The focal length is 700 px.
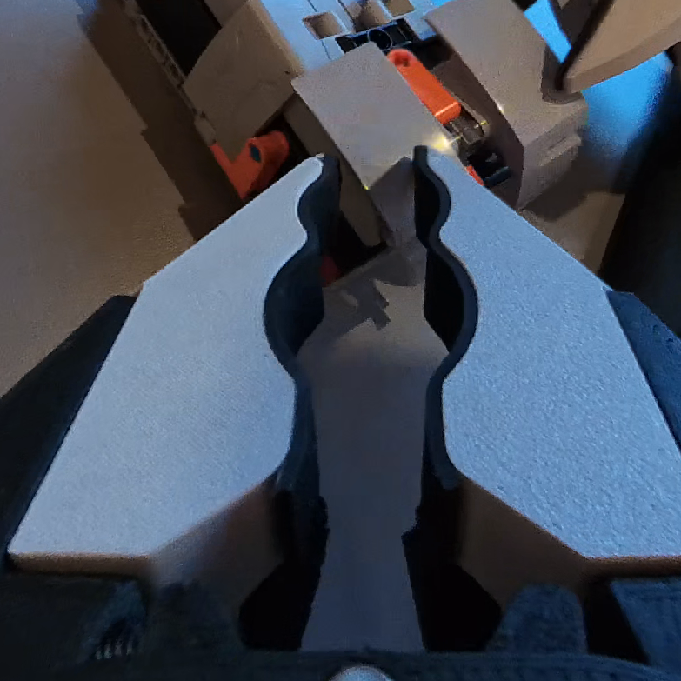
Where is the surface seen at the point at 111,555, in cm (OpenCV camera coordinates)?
(-2.1, 1.8, 7.0)

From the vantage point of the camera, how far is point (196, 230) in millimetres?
183

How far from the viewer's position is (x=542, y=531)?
0.069 m

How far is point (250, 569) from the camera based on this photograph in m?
0.078

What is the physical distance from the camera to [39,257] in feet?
0.541

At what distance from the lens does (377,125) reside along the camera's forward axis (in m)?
0.149

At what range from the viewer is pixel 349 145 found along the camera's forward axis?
0.146 meters

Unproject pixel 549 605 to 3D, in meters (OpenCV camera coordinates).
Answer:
(0.018, 0.021, 0.063)

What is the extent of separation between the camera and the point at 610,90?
0.908ft

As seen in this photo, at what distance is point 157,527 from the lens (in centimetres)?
7.2

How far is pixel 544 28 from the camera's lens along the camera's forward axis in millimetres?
276
